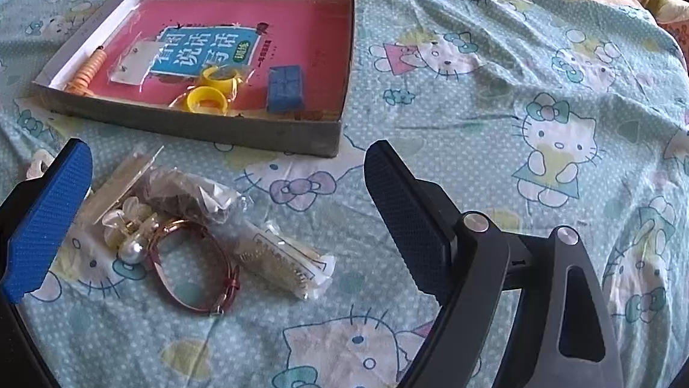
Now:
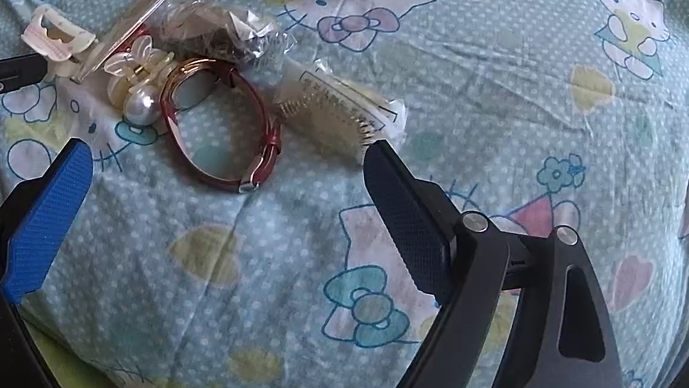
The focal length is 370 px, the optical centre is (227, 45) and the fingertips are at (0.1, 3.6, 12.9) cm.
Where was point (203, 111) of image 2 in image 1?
[180, 254]
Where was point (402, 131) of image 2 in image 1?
[329, 277]
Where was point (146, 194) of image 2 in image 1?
[140, 317]
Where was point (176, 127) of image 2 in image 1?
[160, 267]
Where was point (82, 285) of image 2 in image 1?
[93, 378]
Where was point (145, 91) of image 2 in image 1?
[135, 241]
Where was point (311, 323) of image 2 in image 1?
out of view
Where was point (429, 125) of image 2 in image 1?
[353, 267]
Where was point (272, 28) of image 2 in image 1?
[233, 200]
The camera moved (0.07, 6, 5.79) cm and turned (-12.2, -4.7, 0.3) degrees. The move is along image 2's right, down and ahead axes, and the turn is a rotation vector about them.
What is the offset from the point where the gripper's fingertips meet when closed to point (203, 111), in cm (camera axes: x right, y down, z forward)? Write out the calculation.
In image 1: (180, 254)
Lens distortion: too large to triangulate
Depth by eye ≈ 19.5 cm
Right of the camera = (x − centre x) × depth / focal length = (203 − 227) × 19.5 / 370 = -1.3 cm
Down from the camera = (y − centre y) × depth / focal length = (111 − 45) × 19.5 / 370 = 3.5 cm
From the fingertips = (right, down, depth) − fingertips = (-1.3, 3.5, 19.5) − (0.1, 3.6, 12.9) = (-1.4, -0.1, 6.6) cm
Between the fingers? no
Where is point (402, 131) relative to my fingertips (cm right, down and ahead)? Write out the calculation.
In image 1: (329, 277)
Lens distortion: too large to triangulate
Depth by eye ≈ 15.0 cm
Right of the camera ≈ 7.9 cm
Down from the camera ≈ 3.9 cm
From the fingertips = (right, down, depth) − fingertips = (7.9, 3.9, 15.0) − (0.1, 3.6, 12.9) = (7.8, 0.3, 2.1) cm
Between the fingers? no
